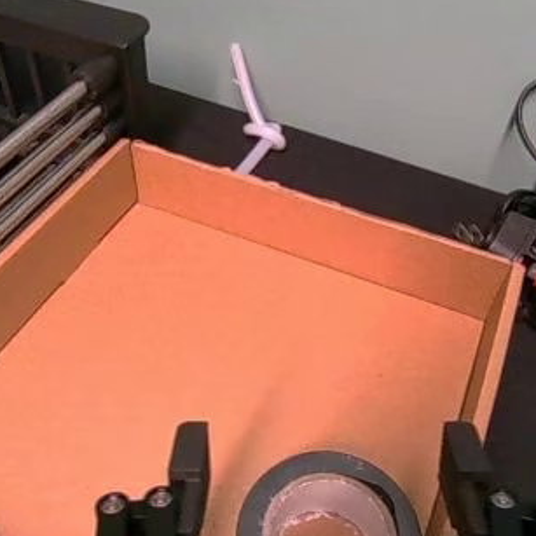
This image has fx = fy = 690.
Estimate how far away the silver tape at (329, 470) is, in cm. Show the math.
Real size ≈ 5.7 cm
Edge pixels: (237, 524), (417, 519)
Apparent size = sqrt((417 - 237)^2 + (524 - 519)^2) = 180 px
Depth = focal length * real size / apparent size = 690 * 5.7 / 180 = 21.9 cm
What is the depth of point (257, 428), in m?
0.272
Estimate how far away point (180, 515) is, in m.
0.156
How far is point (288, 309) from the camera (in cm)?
31.8
